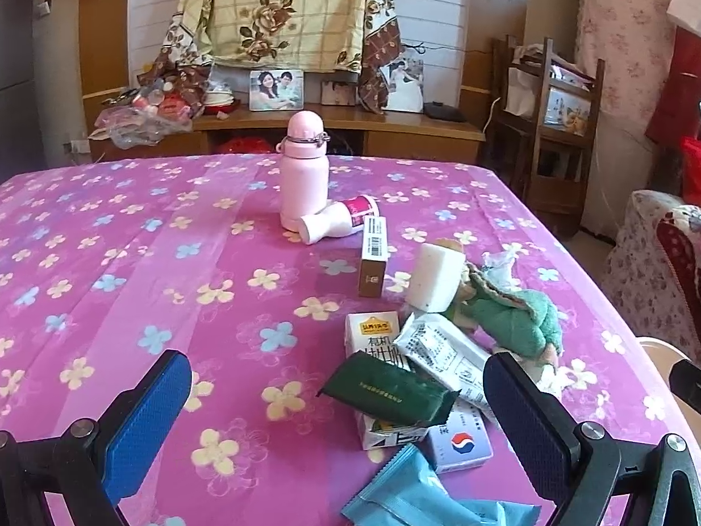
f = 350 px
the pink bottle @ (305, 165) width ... 2.5 inches
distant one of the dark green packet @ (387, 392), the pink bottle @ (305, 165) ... The pink bottle
